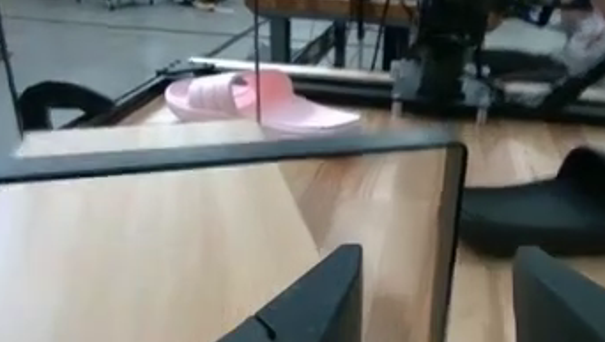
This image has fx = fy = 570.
(1) From the camera's point of view, which is nearer: the point at (200, 32) or the point at (121, 108)? Answer in JSON.
Solution: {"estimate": "point at (121, 108)"}
(2) From the camera's point of view, which is nearer: the point at (99, 103) or the point at (372, 27)? Answer in JSON.
Solution: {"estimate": "point at (99, 103)"}
(3) From the camera's point of view, which is nearer: the point at (584, 286) or the point at (494, 96)? Answer in JSON.
Solution: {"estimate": "point at (584, 286)"}
(4) Camera distance of the point at (459, 130)? In centimeters, please. Answer in JSON.
Solution: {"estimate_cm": 68.4}
(5) Between the point at (584, 286) and the point at (121, 108), how far is it? In centimeters, please. Answer in JSON.
Solution: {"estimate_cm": 67.2}
